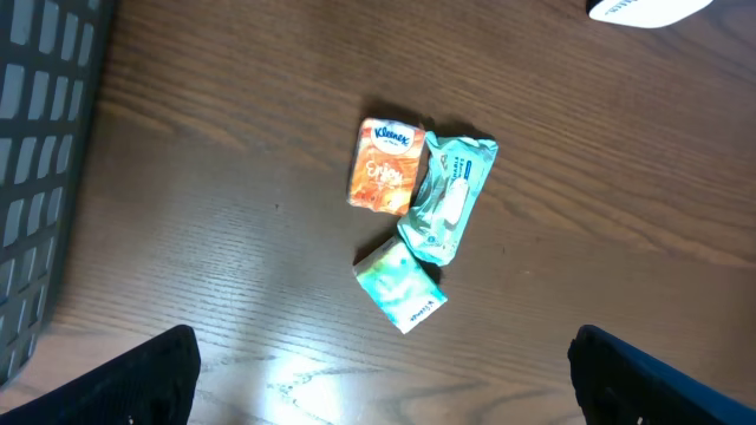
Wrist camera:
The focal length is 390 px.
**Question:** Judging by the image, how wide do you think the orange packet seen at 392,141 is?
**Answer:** 51 mm.

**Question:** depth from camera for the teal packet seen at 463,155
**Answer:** 322 mm.

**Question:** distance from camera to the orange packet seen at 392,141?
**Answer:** 311 mm.

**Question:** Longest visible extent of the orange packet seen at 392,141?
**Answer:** 73 mm.

